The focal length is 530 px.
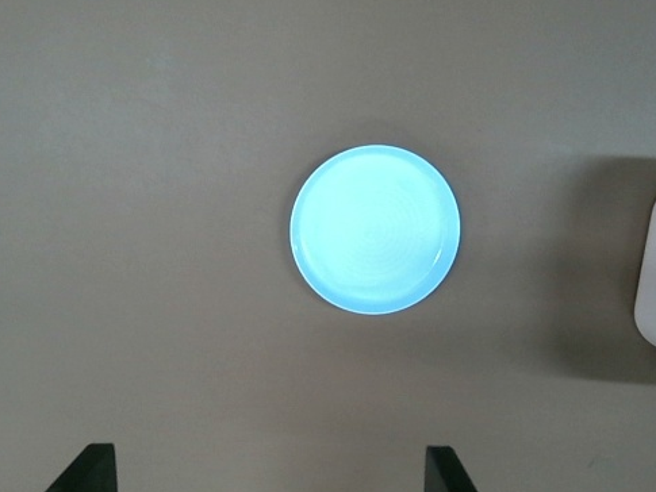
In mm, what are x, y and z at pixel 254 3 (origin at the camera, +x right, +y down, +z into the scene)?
(-79, -259, 571)

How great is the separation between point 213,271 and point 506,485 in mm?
443

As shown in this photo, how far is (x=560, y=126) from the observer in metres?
0.591

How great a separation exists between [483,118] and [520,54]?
0.075 metres

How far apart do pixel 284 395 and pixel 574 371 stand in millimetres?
343

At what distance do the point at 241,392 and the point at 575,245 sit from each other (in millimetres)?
422

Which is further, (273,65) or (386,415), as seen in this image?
(386,415)

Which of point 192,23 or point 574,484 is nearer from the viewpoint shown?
point 192,23

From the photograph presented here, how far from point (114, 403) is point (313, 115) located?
16.32 inches

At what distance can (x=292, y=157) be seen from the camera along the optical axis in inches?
23.19

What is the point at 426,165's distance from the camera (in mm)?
574

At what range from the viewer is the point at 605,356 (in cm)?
62.0

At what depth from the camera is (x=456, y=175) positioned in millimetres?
595

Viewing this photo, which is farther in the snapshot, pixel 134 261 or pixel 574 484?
pixel 574 484

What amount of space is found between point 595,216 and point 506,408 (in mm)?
244

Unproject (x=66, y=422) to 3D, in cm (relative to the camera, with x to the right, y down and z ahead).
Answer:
(-32.2, 21.7, 61.6)

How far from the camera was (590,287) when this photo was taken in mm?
611

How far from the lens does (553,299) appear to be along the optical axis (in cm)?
61.2

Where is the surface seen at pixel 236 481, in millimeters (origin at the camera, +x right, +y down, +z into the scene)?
(-114, 293, 628)

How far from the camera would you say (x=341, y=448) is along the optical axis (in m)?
0.626

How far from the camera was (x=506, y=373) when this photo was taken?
62.0cm
